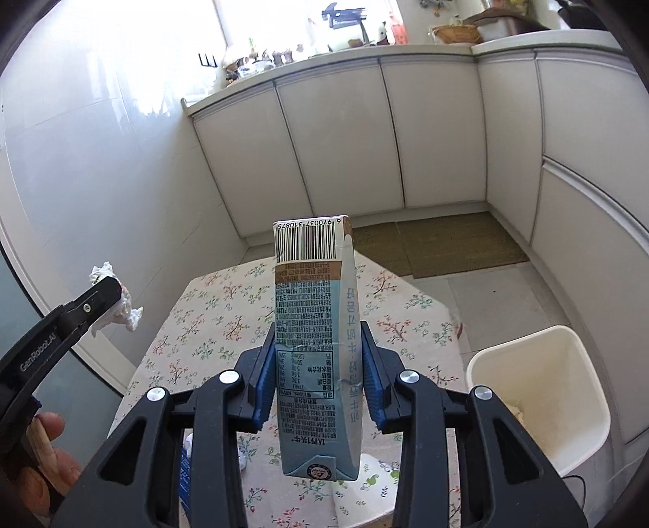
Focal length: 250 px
what is distance between the surface at (289,135) and the surface at (147,121)
I need it in centimetres. No need to be exact. Answer: My estimate is 57 centimetres.
hey which is further back, the surface at (378,433) or the surface at (375,187) Answer: The surface at (375,187) sits farther back.
Give me the range from the camera to the surface at (147,121). I need it in centimetres. No need to be exact. Answer: About 61 centimetres from the camera.
Give me the depth of the surface at (418,174). I need it in centimetres. No need to be exact. Answer: 93 centimetres or so.
Checking: how far is the surface at (378,433) from the surface at (375,187) (centimetres)? No need to be exact. Answer: ~93 centimetres
What is the depth value of the surface at (161,371) (centimetres)? No need to be exact. Answer: Its depth is about 40 centimetres.
Compare the depth of the surface at (289,135) and the surface at (337,223). Which is farther? Answer: That would be the surface at (289,135).
Taking depth into account, what's the distance between the surface at (337,223) and the surface at (418,174) (centimetres)? No need to be exact. Answer: Somewhere around 99 centimetres.
